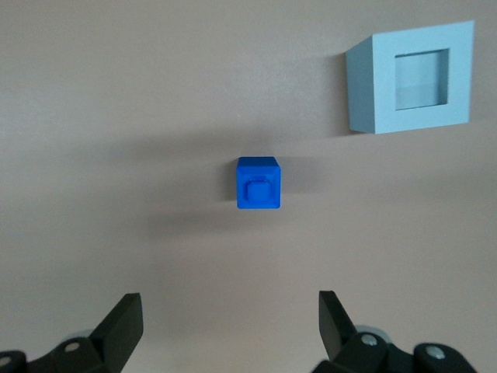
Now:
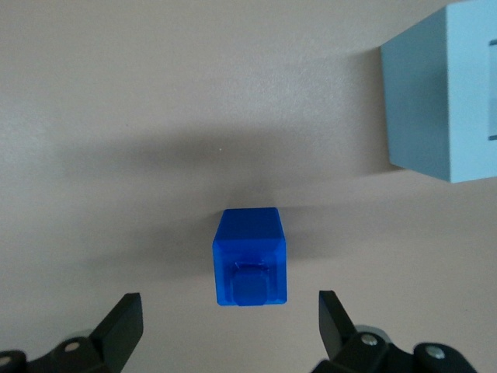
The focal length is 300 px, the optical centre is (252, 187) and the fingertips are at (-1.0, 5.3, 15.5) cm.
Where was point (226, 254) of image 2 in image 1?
[244, 175]
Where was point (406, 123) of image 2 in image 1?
[357, 101]
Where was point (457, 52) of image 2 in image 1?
[378, 60]
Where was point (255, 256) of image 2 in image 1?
[262, 176]
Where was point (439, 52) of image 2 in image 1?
[370, 60]
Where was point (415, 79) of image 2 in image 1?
[360, 74]
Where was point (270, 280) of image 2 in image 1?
[270, 191]
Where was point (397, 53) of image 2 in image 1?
[353, 57]
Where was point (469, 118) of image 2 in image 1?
[385, 98]
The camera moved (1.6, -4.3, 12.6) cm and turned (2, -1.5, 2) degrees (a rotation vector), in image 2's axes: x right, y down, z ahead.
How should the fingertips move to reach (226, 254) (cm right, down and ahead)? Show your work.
Match in image 1: (244, 175)
Lens distortion: small
Corrected for the turn = (244, 175) rotated by (-2, 1.5, -2) degrees = (252, 186)
Shift in y = 186 - 254 = -68 px
Pixels from centre = 186 - 187 = -1 px
Depth = (focal length * move down - pixels from centre * move ahead) / shift = (300 * (-4.3) - (-1) * 12.6) / (-68) = (-1290 - (-12.6)) / (-68) = -1277.4 / (-68) = 18.8 cm
Right of the camera = (x - centre x) * depth / focal length = (226 - 252) * 18.8 / 300 = -1.6 cm
Down from the camera = (y - centre y) * depth / focal length = (254 - 187) * 18.8 / 300 = 4.2 cm
From the fingertips = (right, down, depth) - fingertips = (-1.6, 4.2, 18.8) - (-1.0, 5.3, 15.5) = (-0.6, -1.1, 3.3) cm
If I closed now, would that point be between the fingertips? no
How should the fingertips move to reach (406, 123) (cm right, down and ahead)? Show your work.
Match in image 1: (357, 101)
Lens distortion: small
Corrected for the turn = (357, 101) rotated by (-2, 1.5, -2) degrees = (362, 108)
Shift in x = 362 - 406 = -44 px
Pixels from centre = 362 - 252 = 110 px
Depth = (focal length * move right - pixels from centre * move ahead) / shift = (300 * 1.6 - 110 * 12.6) / (-44) = (480 - 1386) / (-44) = -906 / (-44) = 20.6 cm
Right of the camera ≈ 10.7 cm
Down from the camera ≈ -4.4 cm
From the fingertips = (right, down, depth) - fingertips = (10.7, -4.4, 20.6) - (-1.0, 5.3, 15.5) = (11.7, -9.7, 5.1) cm
If I closed now, would that point be between the fingertips? no
